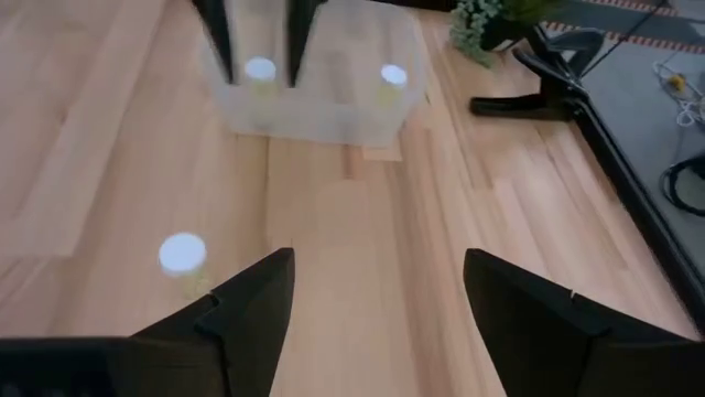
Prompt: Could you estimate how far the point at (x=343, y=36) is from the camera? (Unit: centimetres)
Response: 47.2 cm

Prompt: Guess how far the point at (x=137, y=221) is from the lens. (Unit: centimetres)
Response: 28.5 cm

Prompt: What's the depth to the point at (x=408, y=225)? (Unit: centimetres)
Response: 33.0 cm

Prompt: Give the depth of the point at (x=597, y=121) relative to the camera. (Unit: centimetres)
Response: 44.0 cm

